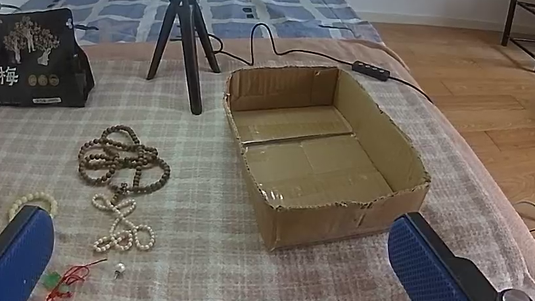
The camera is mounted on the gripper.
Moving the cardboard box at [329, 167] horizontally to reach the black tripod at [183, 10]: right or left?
left

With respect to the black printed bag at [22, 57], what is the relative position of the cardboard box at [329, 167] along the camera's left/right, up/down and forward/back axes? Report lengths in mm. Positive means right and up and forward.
[425, -140, -111]

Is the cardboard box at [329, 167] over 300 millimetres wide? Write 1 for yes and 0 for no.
0

